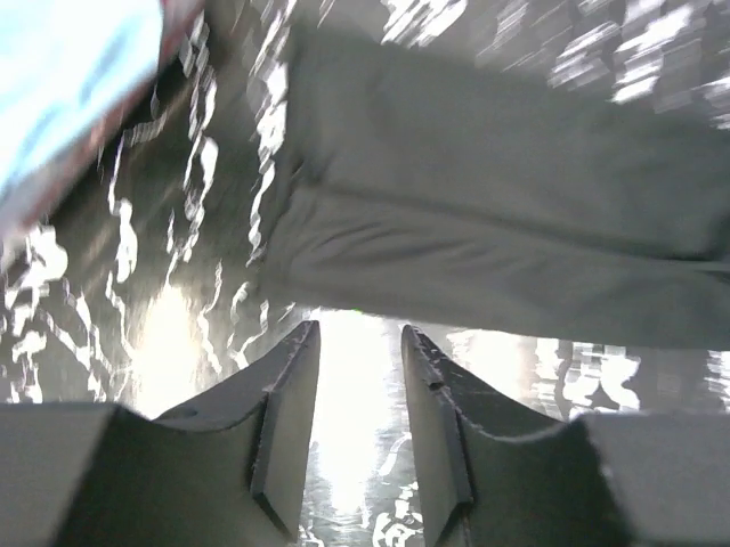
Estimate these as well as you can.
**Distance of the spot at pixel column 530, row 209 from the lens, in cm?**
Around 38.5 centimetres.

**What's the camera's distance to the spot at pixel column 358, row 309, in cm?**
35.6 centimetres from the camera.

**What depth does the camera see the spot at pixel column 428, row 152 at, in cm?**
Looks like 36.5 centimetres.

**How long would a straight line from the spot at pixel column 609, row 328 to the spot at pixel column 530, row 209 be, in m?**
Around 0.134 metres.

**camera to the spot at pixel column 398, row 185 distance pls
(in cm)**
I'd estimate 36.1 centimetres.

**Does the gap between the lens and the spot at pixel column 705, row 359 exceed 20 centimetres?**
Yes.

